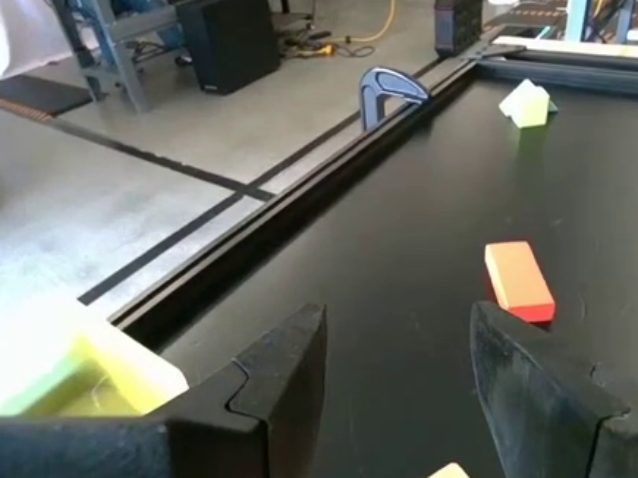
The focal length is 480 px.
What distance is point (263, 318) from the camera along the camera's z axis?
1.048 ft

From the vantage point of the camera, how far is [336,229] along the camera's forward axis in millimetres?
389

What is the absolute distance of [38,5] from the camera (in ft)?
12.844

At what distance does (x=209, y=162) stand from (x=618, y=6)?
2060 mm

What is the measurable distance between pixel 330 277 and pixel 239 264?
0.244ft

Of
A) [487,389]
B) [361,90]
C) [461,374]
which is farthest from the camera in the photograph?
[361,90]

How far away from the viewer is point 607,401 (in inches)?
2.34

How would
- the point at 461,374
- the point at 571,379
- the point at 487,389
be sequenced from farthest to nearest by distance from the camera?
the point at 461,374 → the point at 487,389 → the point at 571,379

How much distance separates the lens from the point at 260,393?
0.064m

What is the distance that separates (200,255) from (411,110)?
0.291 meters

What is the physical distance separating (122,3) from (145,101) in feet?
2.120

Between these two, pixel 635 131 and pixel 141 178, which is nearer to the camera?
pixel 635 131

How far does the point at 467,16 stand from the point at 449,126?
3.143 metres

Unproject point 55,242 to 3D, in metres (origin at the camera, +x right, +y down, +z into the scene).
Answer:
(-1.117, 0.017, 2.119)

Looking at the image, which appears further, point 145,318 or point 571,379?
point 145,318

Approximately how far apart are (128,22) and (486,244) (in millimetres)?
3353

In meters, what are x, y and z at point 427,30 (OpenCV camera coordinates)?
(0.891, -1.707, 3.822)

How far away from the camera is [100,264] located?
1.924 m

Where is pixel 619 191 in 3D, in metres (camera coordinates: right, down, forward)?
(0.246, -0.039, 0.367)

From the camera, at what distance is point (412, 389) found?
256mm

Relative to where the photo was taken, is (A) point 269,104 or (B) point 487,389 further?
(A) point 269,104

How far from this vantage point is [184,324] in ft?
1.076

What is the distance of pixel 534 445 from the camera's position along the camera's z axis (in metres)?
0.073
